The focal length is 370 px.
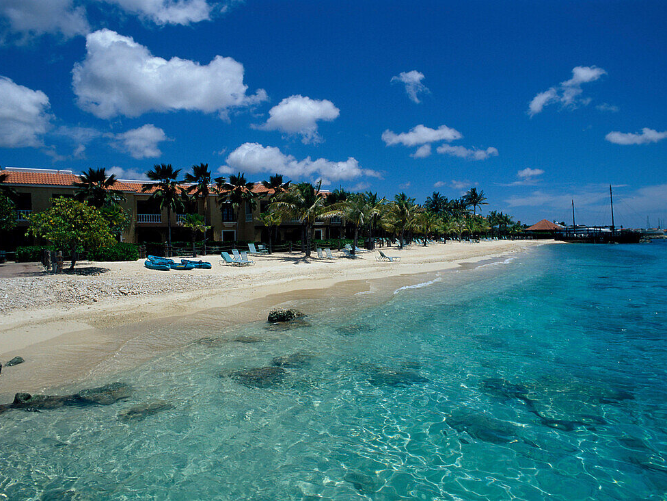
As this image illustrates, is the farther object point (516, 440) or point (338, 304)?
point (338, 304)

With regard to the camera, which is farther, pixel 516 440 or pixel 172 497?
pixel 516 440

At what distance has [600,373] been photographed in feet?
27.5

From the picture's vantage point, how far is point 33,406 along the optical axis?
6.22 metres

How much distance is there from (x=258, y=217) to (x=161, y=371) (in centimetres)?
2976

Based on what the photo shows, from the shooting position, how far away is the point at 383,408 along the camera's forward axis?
6.67m

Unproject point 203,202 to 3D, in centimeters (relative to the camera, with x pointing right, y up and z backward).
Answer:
(-1231, 447, -3486)

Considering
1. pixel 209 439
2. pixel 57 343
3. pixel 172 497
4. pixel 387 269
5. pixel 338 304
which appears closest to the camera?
pixel 172 497

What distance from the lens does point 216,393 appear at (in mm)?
7006

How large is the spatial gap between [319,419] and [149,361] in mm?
4470

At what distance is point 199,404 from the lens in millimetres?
6575

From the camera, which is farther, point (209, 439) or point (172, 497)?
point (209, 439)

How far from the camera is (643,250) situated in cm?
6299

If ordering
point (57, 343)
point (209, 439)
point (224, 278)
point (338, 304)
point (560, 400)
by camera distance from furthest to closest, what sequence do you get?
point (224, 278), point (338, 304), point (57, 343), point (560, 400), point (209, 439)

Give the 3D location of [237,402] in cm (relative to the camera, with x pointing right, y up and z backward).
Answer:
(-174, -275, -671)

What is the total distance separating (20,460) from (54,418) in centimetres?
95

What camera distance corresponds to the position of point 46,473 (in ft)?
15.7

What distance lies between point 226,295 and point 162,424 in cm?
1051

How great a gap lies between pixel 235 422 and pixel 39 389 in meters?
4.07

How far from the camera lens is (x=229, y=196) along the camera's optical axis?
117ft

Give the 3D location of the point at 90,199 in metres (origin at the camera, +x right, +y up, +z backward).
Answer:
(-18.95, 3.96, -28.54)

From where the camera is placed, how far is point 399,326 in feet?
39.0

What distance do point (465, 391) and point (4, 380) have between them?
9.10 meters
